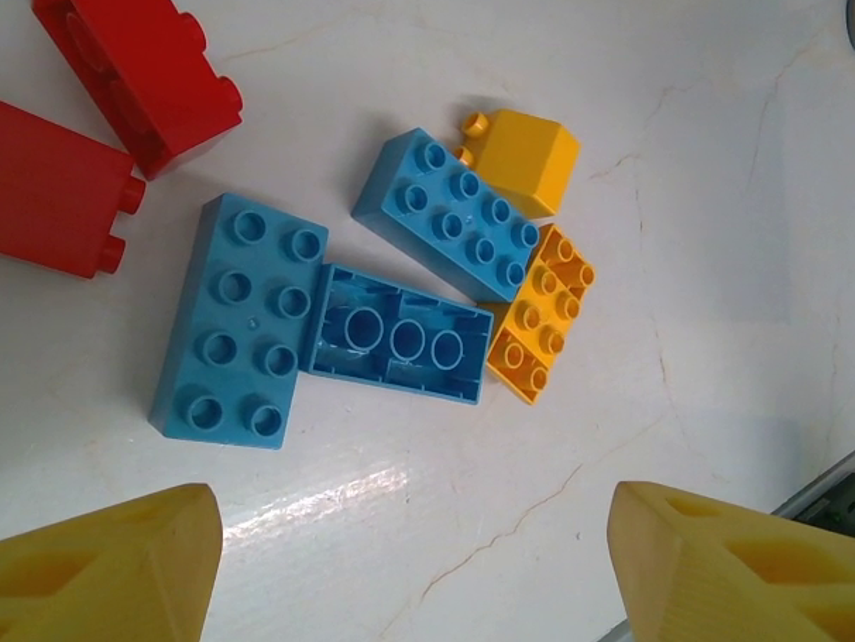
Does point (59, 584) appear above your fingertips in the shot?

No.

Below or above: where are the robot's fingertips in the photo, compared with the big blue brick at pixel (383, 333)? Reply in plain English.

The robot's fingertips appear below the big blue brick at pixel (383, 333) in the photo.

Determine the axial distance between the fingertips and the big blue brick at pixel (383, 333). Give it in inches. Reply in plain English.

The gripper's remaining advance to be level with the big blue brick at pixel (383, 333) is 3 in.

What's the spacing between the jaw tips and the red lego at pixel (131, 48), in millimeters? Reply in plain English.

The gap from the gripper tips to the red lego at pixel (131, 48) is around 112 mm.

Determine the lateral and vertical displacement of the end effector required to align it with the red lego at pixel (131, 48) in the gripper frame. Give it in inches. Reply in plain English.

The alignment correction needed for the red lego at pixel (131, 48) in the gripper's own frame is 2 in to the left and 3 in up.

